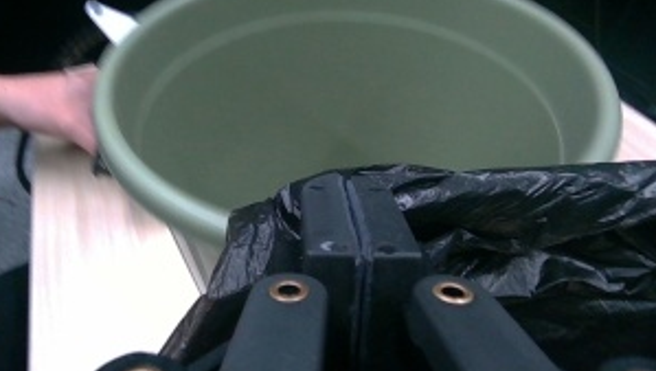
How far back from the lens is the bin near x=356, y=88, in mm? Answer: Depth: 316 millimeters.
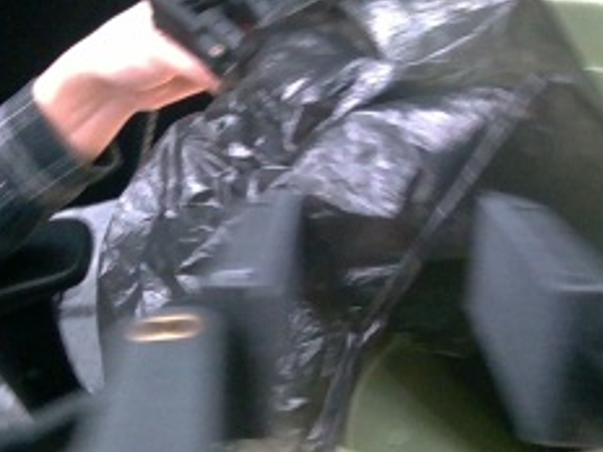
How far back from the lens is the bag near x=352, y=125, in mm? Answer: Depth: 140 millimeters.
